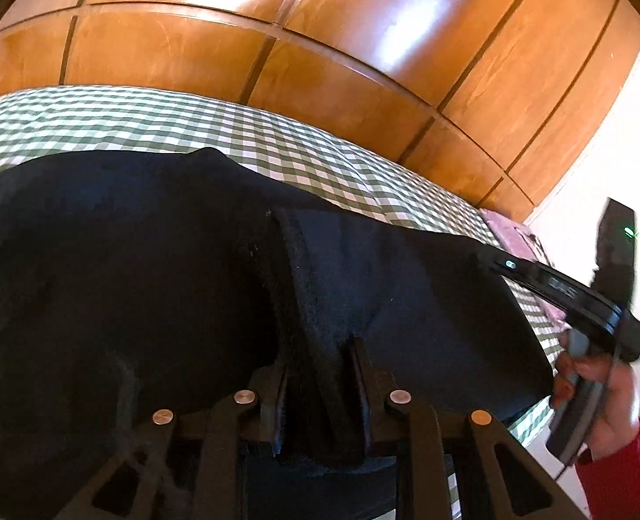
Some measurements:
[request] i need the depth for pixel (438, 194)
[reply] about 54.0 cm
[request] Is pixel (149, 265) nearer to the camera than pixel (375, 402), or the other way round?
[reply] pixel (375, 402)
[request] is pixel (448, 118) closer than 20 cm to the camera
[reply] no
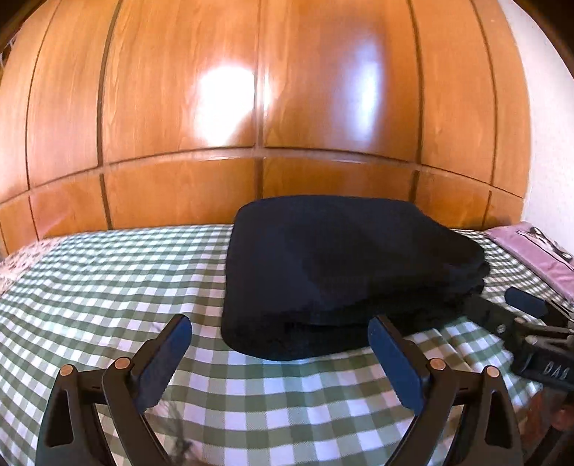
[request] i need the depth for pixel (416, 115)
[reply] about 44.1 cm
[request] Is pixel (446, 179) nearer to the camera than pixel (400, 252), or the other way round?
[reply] pixel (400, 252)
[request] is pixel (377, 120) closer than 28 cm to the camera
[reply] no
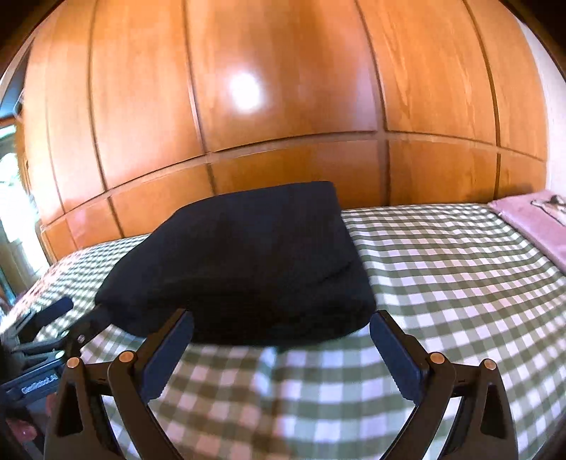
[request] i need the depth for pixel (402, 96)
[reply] about 32.6 cm
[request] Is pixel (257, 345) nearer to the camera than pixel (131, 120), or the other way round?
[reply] pixel (257, 345)
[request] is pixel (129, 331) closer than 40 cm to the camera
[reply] yes
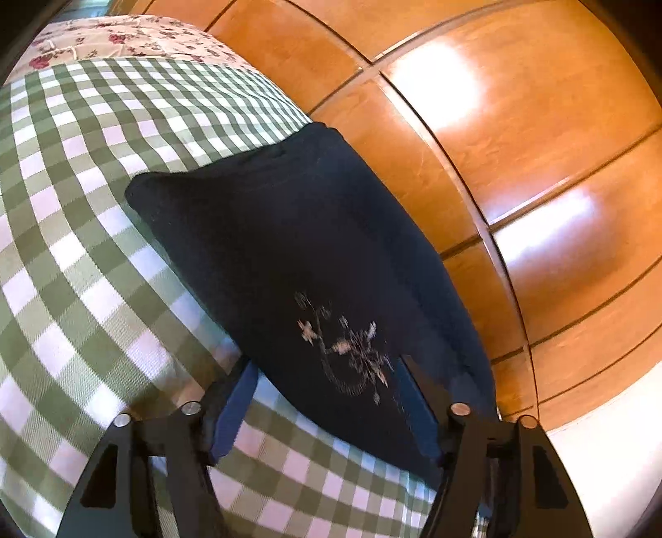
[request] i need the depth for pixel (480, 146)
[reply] about 36.2 cm
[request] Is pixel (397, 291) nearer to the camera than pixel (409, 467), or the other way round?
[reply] pixel (409, 467)
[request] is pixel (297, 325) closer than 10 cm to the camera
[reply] no
